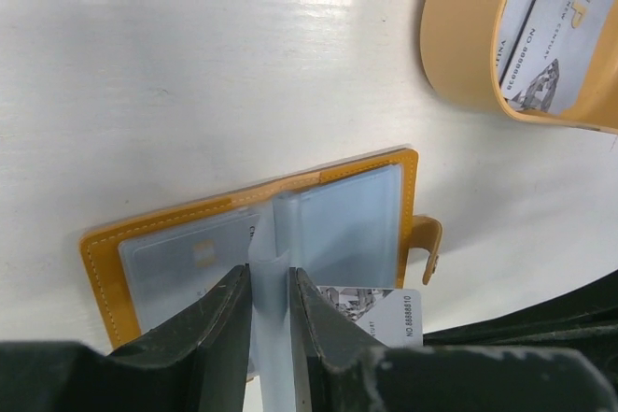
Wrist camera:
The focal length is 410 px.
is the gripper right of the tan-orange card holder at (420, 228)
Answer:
nope
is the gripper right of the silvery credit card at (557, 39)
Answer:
nope
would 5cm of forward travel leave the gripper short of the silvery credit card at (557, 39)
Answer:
yep
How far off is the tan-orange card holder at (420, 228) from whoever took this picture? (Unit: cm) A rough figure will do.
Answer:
~23cm
